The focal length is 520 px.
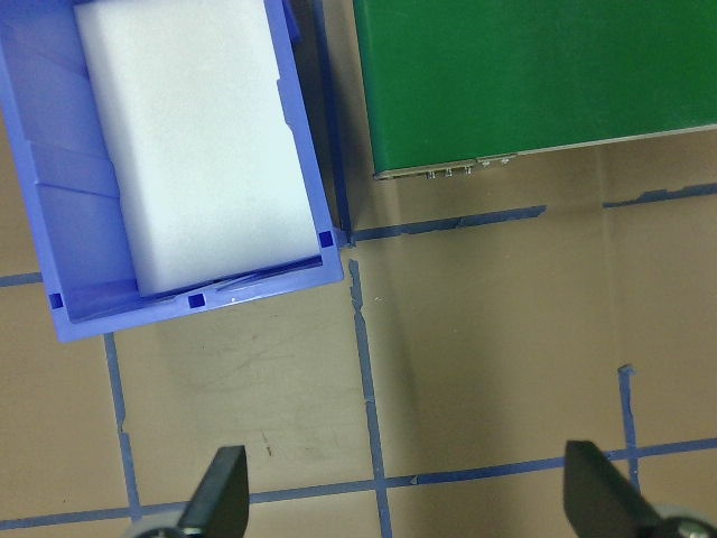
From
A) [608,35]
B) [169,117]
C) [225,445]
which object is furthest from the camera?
[225,445]

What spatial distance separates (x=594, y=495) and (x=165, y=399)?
1.535 feet

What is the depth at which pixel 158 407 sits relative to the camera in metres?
0.511

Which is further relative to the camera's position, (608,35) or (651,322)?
(651,322)

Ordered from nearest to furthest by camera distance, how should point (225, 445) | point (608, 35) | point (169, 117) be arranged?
point (608, 35)
point (169, 117)
point (225, 445)

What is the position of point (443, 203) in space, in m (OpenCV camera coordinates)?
(0.075, -0.062, 0.486)

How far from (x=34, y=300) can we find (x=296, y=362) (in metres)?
0.265

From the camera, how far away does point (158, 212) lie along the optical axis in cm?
46.6

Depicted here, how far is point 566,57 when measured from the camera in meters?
0.405

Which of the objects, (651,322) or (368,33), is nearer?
(368,33)

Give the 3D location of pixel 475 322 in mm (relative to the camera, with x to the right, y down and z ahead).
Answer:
(107, 50, 493)

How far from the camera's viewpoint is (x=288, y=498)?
513 millimetres

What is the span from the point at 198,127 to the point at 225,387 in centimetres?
24.6

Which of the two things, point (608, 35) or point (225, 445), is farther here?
point (225, 445)

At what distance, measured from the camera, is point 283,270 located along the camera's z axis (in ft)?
1.546

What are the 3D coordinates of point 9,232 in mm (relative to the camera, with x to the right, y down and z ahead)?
(-343, -36, 502)

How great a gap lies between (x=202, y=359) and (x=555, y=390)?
342mm

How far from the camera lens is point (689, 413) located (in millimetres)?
492

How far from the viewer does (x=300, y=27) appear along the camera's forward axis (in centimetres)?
47.9

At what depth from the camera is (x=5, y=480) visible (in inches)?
20.57

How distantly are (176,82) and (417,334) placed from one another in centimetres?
31.6

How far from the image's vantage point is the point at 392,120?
0.410m

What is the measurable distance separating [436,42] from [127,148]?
0.924ft
